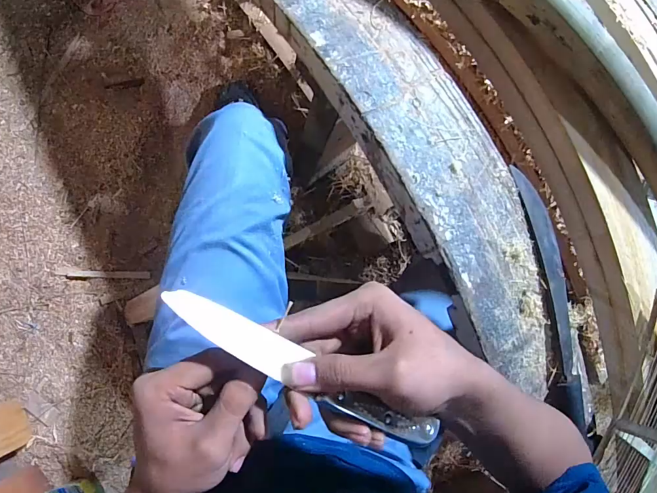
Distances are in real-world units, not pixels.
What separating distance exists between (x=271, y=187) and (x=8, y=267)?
0.780 m

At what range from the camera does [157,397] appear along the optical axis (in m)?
0.206

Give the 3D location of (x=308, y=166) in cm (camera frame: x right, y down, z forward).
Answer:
(-3.9, -17.2, 86.4)

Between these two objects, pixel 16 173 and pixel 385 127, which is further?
pixel 16 173

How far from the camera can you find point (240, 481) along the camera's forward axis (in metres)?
0.331

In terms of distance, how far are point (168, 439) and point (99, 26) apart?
1223 mm

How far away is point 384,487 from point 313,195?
58.8 centimetres

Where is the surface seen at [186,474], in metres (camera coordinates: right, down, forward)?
(-0.077, 0.138, 0.202)

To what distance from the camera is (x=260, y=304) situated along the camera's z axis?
0.424 meters

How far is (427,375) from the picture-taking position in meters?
0.219

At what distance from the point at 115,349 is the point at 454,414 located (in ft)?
2.567

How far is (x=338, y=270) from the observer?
2.875 ft

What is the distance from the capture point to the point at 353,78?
0.395 metres

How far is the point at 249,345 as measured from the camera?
219mm

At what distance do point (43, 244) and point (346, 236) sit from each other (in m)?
0.717

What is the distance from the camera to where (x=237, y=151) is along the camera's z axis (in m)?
0.410

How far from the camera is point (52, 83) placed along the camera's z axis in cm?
88.3

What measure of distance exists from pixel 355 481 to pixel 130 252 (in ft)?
2.291

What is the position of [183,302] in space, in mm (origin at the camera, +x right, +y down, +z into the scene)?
(-80, 31, 212)

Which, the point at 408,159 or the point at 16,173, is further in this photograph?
the point at 16,173
